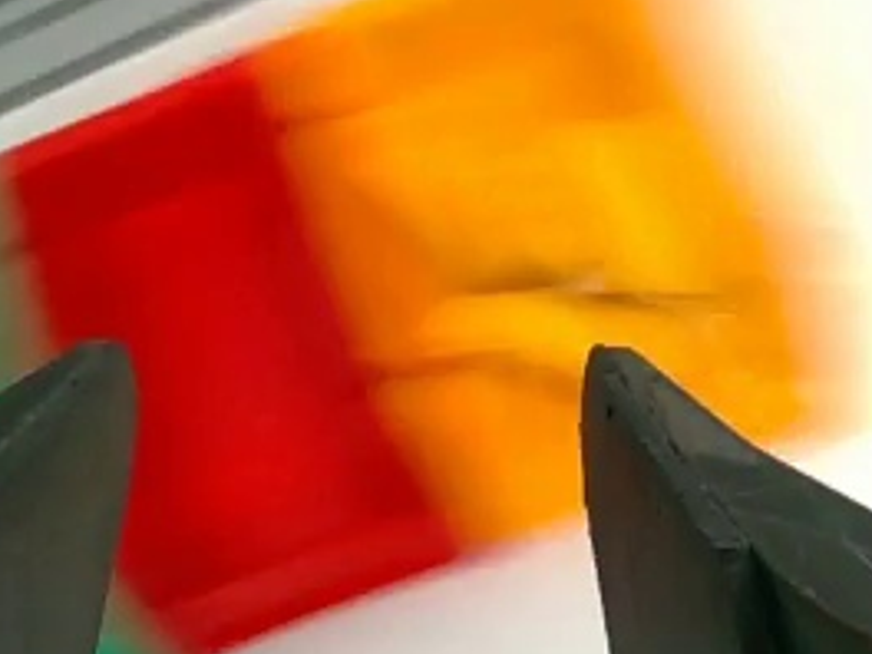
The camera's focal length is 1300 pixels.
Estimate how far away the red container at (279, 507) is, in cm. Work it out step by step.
Actual span ≈ 17.7 cm
Edge pixels: (109, 115), (309, 611)
Span in the image = √((309 − 109)² + (611 − 115)²) = 535 px
Distance = focal length × actual span ÷ span in the image = 1300 × 17.7 ÷ 535 = 43.0 cm
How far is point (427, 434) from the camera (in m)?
0.429
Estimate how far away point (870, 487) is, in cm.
42.5
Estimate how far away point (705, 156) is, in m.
0.412
